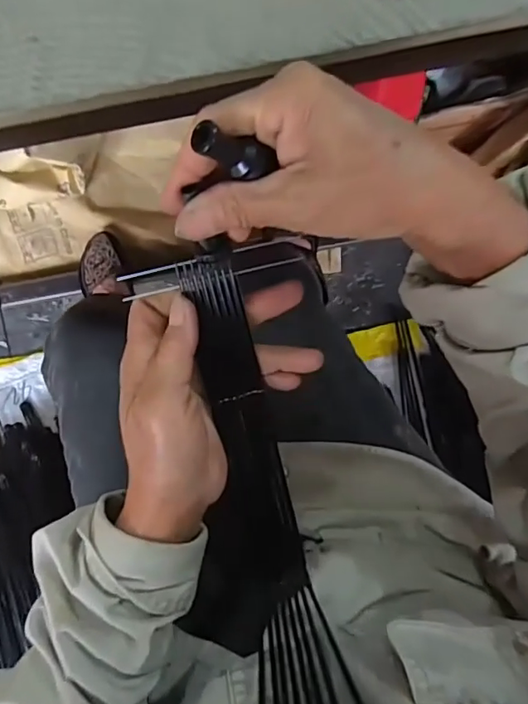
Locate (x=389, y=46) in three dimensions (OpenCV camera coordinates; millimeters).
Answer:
(68, -166, 287)

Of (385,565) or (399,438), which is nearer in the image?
(385,565)

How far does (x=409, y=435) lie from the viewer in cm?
47.9

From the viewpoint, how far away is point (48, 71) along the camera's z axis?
26.7cm

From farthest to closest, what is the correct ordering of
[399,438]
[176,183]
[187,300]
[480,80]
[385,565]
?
[480,80], [399,438], [385,565], [187,300], [176,183]

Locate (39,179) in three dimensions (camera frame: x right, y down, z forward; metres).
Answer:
(-0.391, -0.300, 0.866)

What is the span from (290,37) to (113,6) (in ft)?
0.323

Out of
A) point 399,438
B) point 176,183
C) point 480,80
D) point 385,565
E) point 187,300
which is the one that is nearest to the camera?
point 176,183

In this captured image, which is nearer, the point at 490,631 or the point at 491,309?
the point at 491,309

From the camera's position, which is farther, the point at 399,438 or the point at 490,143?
the point at 490,143

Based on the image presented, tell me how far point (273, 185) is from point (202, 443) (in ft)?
0.419

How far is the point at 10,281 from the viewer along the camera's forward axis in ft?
3.076

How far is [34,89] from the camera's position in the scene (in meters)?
0.266

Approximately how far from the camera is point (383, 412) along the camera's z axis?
1.552 feet

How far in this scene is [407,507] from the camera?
43.2cm

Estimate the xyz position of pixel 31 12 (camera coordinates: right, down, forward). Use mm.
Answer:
(-128, -186, 267)

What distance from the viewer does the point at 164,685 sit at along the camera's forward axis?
1.138ft

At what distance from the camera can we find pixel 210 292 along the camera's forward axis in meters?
0.263

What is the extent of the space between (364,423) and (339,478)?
55mm

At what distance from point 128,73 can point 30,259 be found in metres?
0.767

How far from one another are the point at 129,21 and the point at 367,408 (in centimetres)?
33.8

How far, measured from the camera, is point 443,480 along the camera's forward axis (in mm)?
453

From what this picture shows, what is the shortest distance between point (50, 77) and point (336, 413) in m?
0.323
